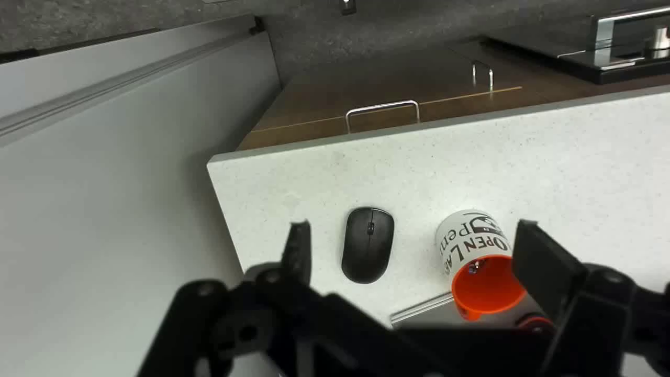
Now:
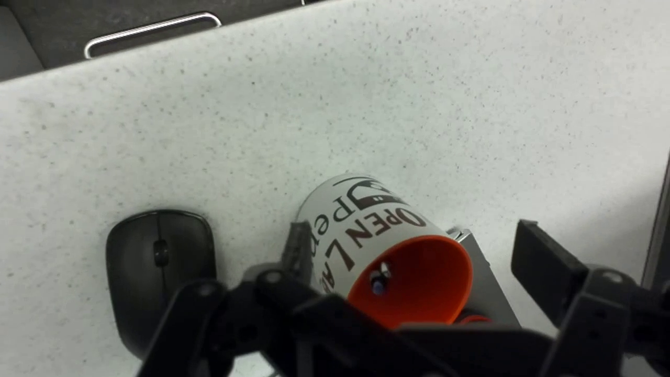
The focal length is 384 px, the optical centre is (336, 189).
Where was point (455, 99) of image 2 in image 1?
[554, 179]
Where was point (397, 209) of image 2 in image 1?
[494, 238]
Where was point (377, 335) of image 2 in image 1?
on the gripper
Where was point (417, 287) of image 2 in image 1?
[498, 282]
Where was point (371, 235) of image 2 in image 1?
[476, 247]
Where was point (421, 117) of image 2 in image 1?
[527, 186]
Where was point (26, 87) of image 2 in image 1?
[337, 147]
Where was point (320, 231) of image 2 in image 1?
[450, 238]
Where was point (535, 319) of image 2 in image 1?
hidden
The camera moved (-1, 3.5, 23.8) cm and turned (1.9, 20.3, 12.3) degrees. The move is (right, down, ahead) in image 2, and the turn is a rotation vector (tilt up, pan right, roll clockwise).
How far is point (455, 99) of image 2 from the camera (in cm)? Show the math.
In image 1: (554, 179)
Lens distortion: small
Corrected for the turn = (554, 179) rotated by (-1.9, -20.3, -12.3) degrees = (395, 165)
Parallax in y = 165 − 99 = 66 px
Pixels from centre = 165 − 189 = -24 px
Depth = (focal length × move down − pixels from centre × move ahead) ÷ parallax = (384 × 3.5 − (-24) × 23.8) ÷ 66 = (1344 − (-571.2)) ÷ 66 = 1915.2 ÷ 66 = 29.0 cm
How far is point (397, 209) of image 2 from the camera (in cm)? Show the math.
In image 1: (494, 238)
Lens distortion: small
Corrected for the turn = (494, 238) rotated by (-1.9, -20.3, -12.3) degrees = (358, 228)
Parallax in x = 358 − 397 = -39 px
Pixels from centre = 358 − 336 = 22 px
Depth = (focal length × move right − pixels from centre × move ahead) ÷ parallax = (384 × (-1) − 22 × 23.8) ÷ (-39) = (-384 − 523.6) ÷ (-39) = -907.6 ÷ (-39) = 23.3 cm
